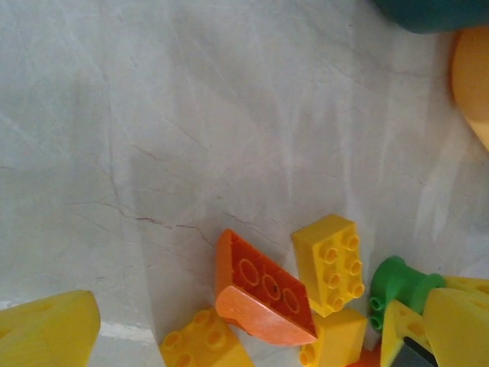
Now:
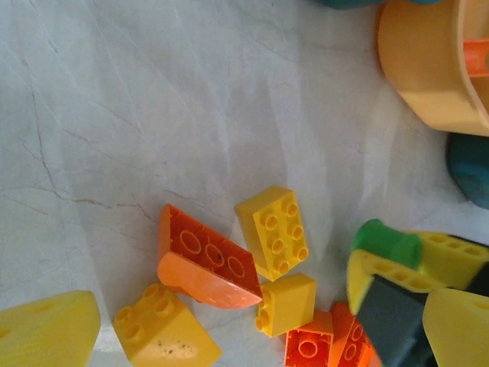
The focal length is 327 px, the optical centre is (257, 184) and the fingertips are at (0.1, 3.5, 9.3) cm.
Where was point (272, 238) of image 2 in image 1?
[330, 271]
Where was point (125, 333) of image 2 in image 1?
[174, 363]
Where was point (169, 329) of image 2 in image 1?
[221, 364]
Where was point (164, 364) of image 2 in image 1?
out of view
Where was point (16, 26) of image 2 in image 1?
[102, 40]
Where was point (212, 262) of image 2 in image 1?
[269, 295]
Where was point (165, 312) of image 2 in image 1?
[217, 345]
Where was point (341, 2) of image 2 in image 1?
[421, 26]
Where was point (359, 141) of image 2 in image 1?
[422, 171]
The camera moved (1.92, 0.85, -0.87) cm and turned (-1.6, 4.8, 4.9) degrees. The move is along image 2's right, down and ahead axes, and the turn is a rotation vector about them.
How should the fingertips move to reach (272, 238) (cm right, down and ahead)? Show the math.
Same point in image 1: (330, 271)
Lens distortion: small
With the camera's turn undone = (330, 271) rotated by (1.6, -4.8, -4.9) degrees = (308, 255)
Shift in x = 308 − 272 = 36 px
Pixels from centre = 308 − 257 = 51 px
Depth = (focal length × move right − pixels from centre × move ahead) / shift = (327 × 1.92 − 51 × (-0.87)) / 36 = (627.84 − (-44.37)) / 36 = 672.21 / 36 = 18.7 cm
Right of the camera = (x − centre x) × depth / focal length = (272 − 257) × 18.7 / 327 = 0.9 cm
Down from the camera = (y − centre y) × depth / focal length = (238 − 184) × 18.7 / 327 = 3.1 cm
From the fingertips = (right, down, depth) − fingertips = (0.9, 3.1, 18.7) − (0.1, 3.5, 9.3) = (0.8, -0.4, 9.4) cm
Between the fingers? no
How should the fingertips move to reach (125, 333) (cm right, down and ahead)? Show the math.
Same point in image 1: (174, 363)
Lens distortion: small
With the camera's turn undone = (174, 363) rotated by (1.6, -4.8, -4.9) degrees = (161, 363)
Shift in x = 161 − 125 = 36 px
Pixels from centre = 161 − 257 = -96 px
Depth = (focal length × move right − pixels from centre × move ahead) / shift = (327 × 1.92 − (-96) × (-0.87)) / 36 = (627.84 − 83.52) / 36 = 544.32 / 36 = 15.1 cm
Right of the camera ≈ -6.2 cm
Down from the camera ≈ 7.0 cm
From the fingertips = (right, down, depth) − fingertips = (-6.2, 7.0, 15.1) − (0.1, 3.5, 9.3) = (-6.3, 3.5, 5.8) cm
Between the fingers? no
